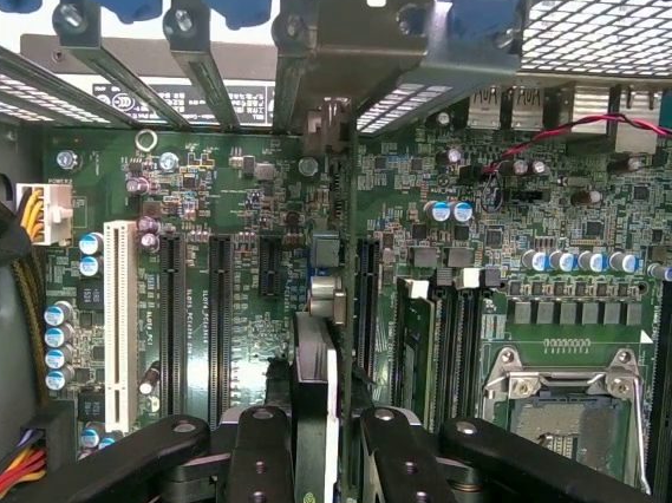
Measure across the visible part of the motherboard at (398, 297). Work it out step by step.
Real size ≈ 27.3 cm
Opposite edges: (47, 276), (659, 313)
Size in the image = √((659 - 47)² + (313 - 276)²) = 613 px
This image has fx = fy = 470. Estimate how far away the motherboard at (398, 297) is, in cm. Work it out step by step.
Distance from the camera = focal length · real size / size in the image = 470 · 27.3 / 613 = 20.9 cm
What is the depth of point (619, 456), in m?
0.214
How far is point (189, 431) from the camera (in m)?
0.098
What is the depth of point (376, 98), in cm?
12.4
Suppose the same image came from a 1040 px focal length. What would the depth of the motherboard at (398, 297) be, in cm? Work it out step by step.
Distance from the camera = focal length · real size / size in the image = 1040 · 27.3 / 613 = 46.3 cm
